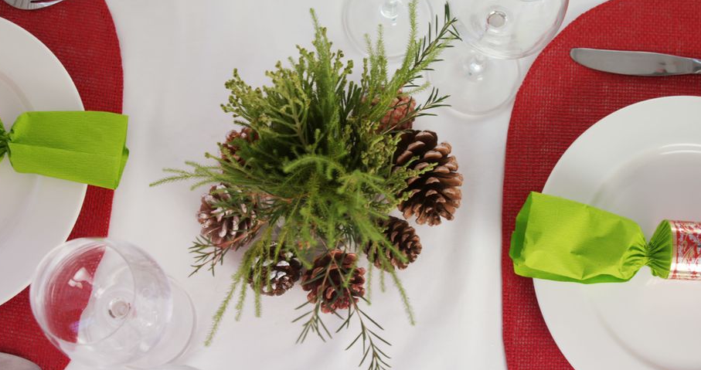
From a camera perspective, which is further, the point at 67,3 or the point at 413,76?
the point at 67,3

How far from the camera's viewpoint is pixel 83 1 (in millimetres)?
737

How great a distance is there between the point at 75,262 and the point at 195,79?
281 millimetres

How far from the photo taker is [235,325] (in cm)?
70

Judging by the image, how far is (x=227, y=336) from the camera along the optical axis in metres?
0.70

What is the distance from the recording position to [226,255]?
694mm

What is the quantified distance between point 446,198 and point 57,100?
1.63 ft

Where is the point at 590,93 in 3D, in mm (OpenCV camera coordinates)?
(317, -120, 733)

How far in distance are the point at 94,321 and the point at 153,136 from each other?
25cm

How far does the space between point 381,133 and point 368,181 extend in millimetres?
115

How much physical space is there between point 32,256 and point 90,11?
1.11 ft

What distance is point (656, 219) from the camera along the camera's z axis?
699 mm

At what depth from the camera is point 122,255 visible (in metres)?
0.58

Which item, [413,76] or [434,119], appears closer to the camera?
[413,76]

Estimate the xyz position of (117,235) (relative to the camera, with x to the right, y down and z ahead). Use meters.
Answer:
(-0.31, 0.07, 0.71)

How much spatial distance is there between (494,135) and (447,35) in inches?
6.3

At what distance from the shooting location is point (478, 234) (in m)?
0.72

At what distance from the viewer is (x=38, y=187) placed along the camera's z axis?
0.67m

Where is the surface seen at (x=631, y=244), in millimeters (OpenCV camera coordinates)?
(319, 68, 632)

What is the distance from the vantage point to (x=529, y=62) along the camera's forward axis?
0.76m
